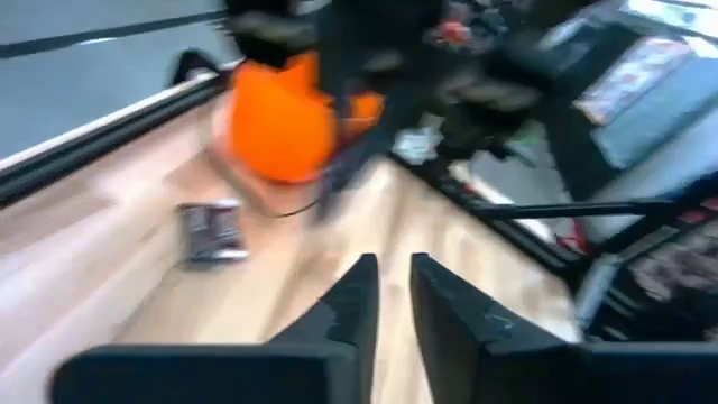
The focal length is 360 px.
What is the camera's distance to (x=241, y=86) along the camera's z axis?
414 millimetres

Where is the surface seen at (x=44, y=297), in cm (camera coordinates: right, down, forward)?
(-23.6, 6.8, 26.6)

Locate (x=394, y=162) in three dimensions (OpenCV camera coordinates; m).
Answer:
(0.061, -0.083, 0.695)

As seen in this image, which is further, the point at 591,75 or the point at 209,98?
the point at 591,75

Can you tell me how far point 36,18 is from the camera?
1.649 m

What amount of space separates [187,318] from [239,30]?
0.238 meters

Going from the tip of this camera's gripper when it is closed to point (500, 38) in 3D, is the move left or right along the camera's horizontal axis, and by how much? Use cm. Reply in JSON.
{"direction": "right", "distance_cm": 6.4}

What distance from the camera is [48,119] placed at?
52.57 inches

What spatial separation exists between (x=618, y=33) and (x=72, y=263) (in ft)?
20.920

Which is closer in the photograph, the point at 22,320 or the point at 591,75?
the point at 22,320

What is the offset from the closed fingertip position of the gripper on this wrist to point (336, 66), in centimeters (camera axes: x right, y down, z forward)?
(-2.3, -8.8, 7.2)

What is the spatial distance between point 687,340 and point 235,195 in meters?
0.938

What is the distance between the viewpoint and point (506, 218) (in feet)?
2.356

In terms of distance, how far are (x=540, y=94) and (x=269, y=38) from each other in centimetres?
15.4

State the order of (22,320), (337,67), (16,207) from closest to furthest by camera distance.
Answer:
(337,67) < (22,320) < (16,207)

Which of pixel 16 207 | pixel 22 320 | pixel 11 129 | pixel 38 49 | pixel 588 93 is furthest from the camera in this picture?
pixel 588 93

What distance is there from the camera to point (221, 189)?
423 mm

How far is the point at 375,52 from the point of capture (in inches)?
7.28

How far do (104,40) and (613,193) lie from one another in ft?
14.362

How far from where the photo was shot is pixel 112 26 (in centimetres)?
190.3

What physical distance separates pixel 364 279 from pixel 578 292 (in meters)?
0.782

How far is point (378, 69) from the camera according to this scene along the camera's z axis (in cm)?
18.6

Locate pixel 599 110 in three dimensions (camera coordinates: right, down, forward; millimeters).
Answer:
(2950, -1183, 4474)

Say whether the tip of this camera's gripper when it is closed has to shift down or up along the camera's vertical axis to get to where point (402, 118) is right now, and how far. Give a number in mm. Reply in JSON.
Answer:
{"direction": "up", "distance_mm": 63}

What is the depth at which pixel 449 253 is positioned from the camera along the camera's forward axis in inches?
23.32

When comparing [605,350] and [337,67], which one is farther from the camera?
[337,67]

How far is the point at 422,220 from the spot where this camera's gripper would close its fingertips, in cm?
51.1
